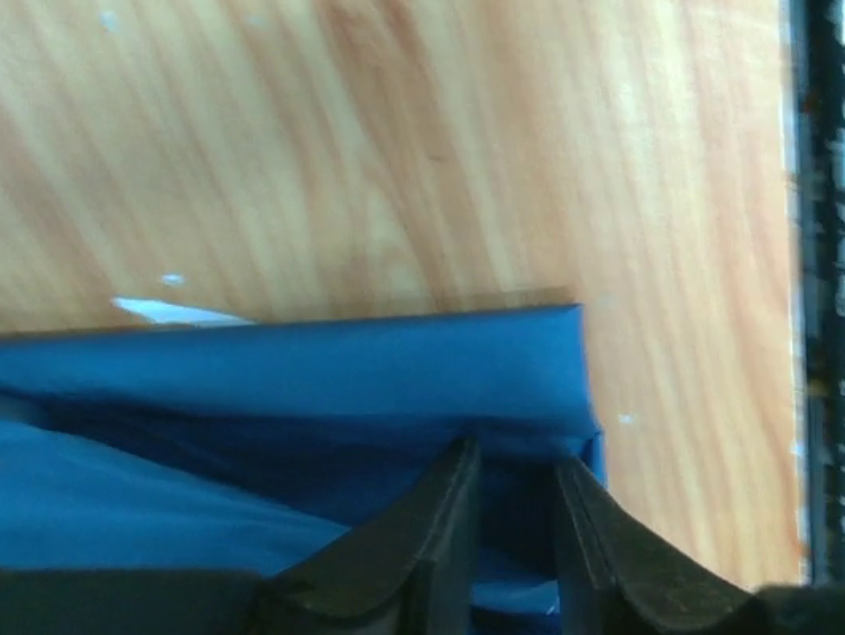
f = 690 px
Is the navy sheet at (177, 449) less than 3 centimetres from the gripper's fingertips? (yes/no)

no

